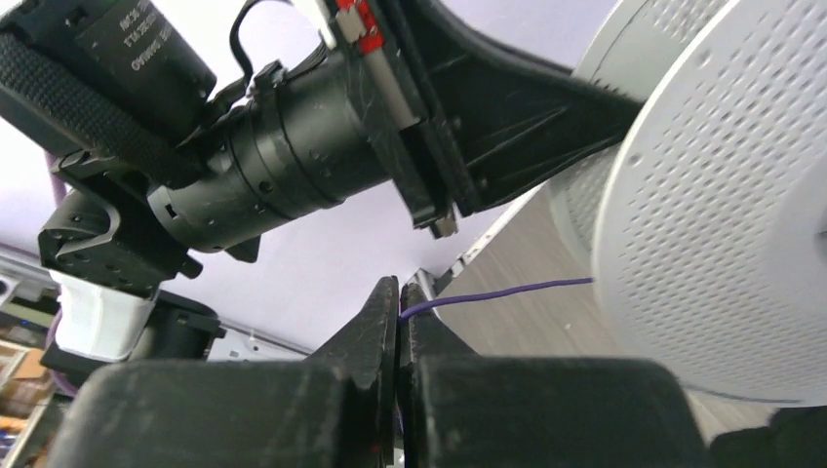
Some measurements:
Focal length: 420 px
Prompt: How far are the pincers' tips from the perforated spool seen at (710, 267) in meters?
Response: 0.104 m

